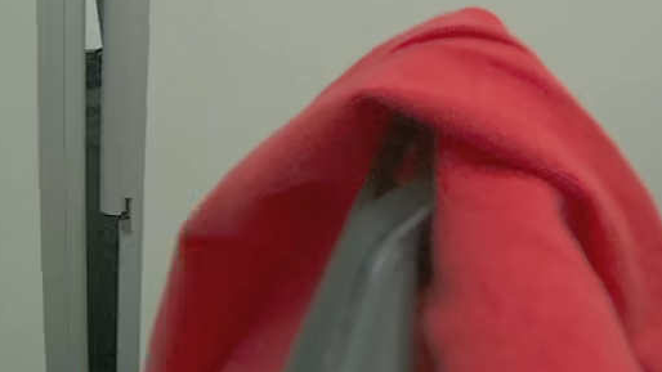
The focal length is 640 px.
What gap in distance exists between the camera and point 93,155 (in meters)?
0.551

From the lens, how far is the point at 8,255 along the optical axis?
55.3 centimetres

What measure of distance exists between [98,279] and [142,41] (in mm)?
209

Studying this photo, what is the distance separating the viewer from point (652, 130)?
0.772 meters

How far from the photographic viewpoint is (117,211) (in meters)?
0.571

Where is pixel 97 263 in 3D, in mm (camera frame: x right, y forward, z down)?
(-193, 587, 61)

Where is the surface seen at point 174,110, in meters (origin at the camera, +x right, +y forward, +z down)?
(-0.129, 0.551, -0.064)

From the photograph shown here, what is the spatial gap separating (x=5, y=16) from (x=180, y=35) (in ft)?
0.394

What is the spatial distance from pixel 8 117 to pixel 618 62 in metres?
0.621

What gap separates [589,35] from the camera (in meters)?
0.674

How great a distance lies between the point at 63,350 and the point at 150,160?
0.180m

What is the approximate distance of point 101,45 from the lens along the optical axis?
51.7 centimetres

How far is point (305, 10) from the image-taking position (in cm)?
55.3

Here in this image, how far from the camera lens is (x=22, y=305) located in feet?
1.886

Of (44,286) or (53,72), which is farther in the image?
(44,286)
